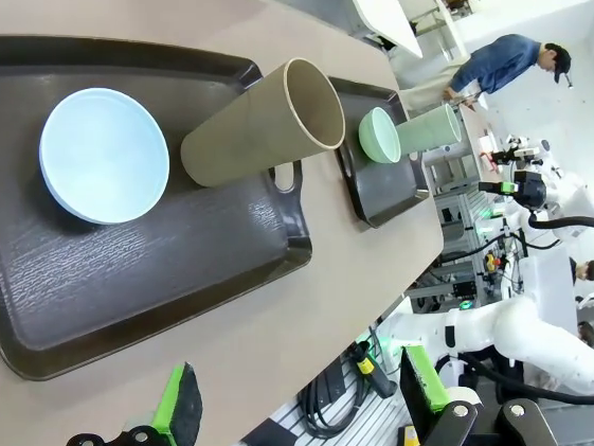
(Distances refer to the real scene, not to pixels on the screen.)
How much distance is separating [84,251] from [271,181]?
12.35 inches

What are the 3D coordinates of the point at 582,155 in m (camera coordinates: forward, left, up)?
(3.134, -2.945, 0.690)

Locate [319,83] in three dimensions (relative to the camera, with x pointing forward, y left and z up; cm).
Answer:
(36.1, -2.3, 13.7)

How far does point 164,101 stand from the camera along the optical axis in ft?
1.33

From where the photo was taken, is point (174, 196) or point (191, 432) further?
point (174, 196)

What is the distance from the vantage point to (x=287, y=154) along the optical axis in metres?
0.35

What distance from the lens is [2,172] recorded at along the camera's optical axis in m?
0.24

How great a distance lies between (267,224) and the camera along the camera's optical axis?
532 mm

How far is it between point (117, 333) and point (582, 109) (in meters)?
4.32

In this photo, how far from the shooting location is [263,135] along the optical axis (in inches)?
13.14

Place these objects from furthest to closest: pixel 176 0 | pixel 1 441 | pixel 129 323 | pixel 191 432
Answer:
pixel 176 0 > pixel 129 323 > pixel 1 441 > pixel 191 432

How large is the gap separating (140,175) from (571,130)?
165.25 inches

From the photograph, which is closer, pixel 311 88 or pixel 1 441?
pixel 1 441

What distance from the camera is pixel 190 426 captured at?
0.342 feet

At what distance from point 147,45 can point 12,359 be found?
344 millimetres

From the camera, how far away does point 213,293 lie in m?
0.42

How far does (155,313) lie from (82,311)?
80 millimetres

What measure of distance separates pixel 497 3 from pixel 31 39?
13.332ft

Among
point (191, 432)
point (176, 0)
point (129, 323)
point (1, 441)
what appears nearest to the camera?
point (191, 432)

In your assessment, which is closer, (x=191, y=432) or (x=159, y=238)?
(x=191, y=432)

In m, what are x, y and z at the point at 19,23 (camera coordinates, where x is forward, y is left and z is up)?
(0.256, 0.256, 0.188)

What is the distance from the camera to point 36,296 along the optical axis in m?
0.25

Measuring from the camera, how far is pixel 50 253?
0.878ft
